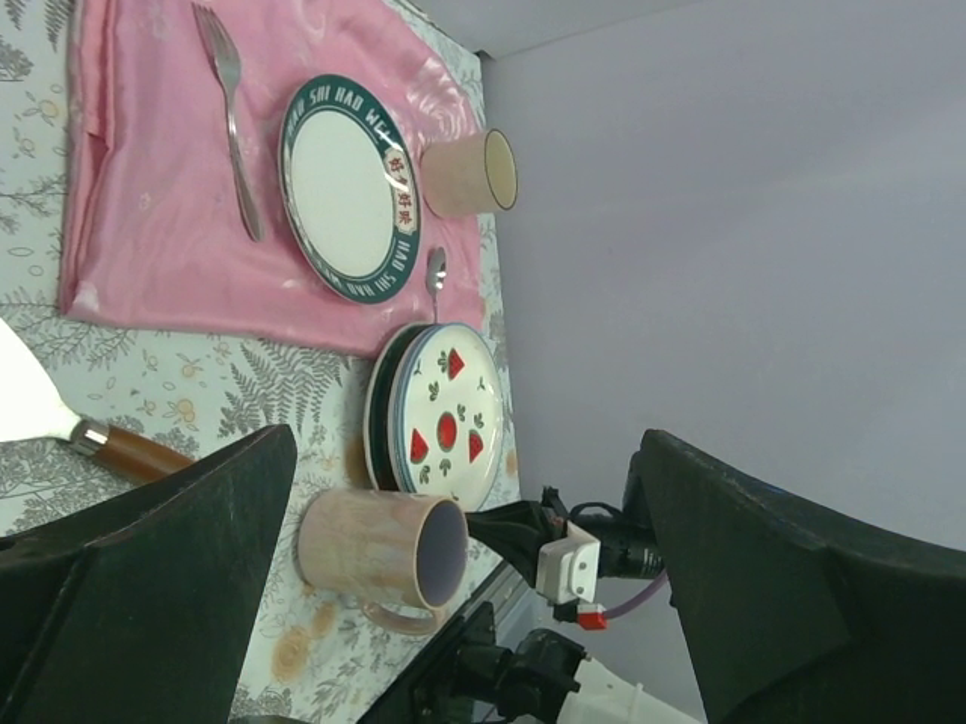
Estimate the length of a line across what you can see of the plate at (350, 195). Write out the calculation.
True size ≈ 19.7 cm
Opposite edges: (326, 76), (372, 304)
Size in pixels = √((372 - 326)² + (304 - 76)²) = 233 px
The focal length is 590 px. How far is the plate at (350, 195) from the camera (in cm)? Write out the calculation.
Depth = focal length × true size / size in pixels = 590 × 19.7 / 233 = 49.9 cm
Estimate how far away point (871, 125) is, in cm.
68.5
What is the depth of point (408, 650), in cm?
62.1
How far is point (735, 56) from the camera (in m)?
0.736
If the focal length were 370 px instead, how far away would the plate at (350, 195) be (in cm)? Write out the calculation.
Depth = focal length × true size / size in pixels = 370 × 19.7 / 233 = 31.3 cm
